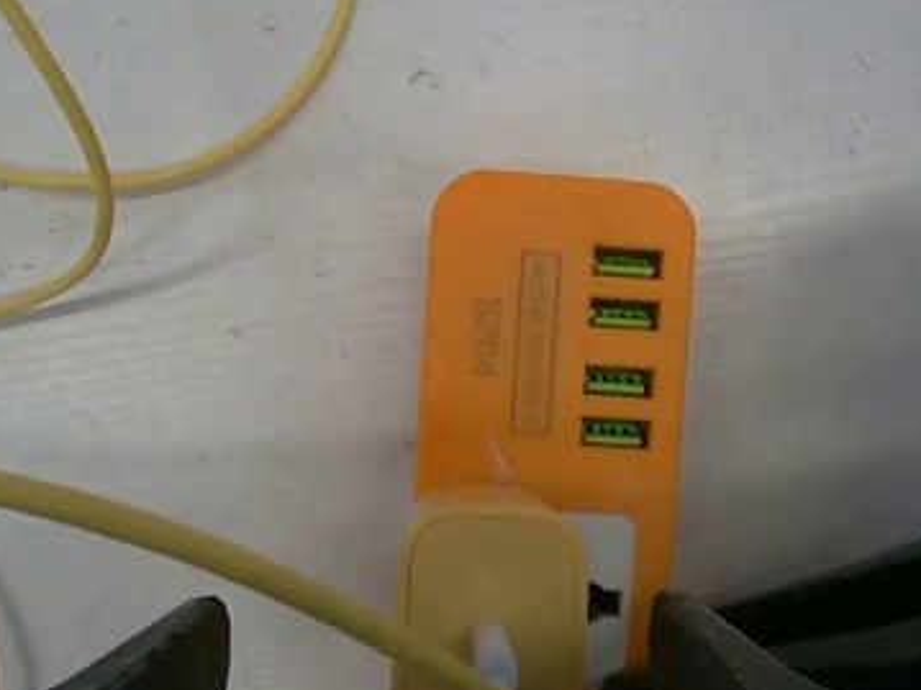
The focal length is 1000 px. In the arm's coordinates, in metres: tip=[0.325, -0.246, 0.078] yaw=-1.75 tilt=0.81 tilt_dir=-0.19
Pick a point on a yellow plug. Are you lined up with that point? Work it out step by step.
Yellow plug: at (493, 634)
Going straight down, the gripper lands at: (441, 610)
Offset right in the image ≈ 0.008 m
Offset up in the image ≈ -0.004 m
Image right, in the arm's axes = (cos(yaw), sin(yaw)) = (cos(-1.75), sin(-1.75)) = (-0.178, -0.984)
Image up, in the arm's axes = (-sin(yaw), cos(yaw)) = (0.984, -0.178)
Move = offset right · image right + offset up · image up = 0.008 · (-0.178, -0.984) + (-0.004) · (0.984, -0.178) = (-0.005, -0.007) m
New position = tip + move = (0.325, -0.246) + (-0.005, -0.007) = (0.320, -0.253) m
Length of the move = √((-0.005)² + (-0.007)²) = 0.009 m
Lined up (within 0.02 m)? 0.009 < 0.02, so yes
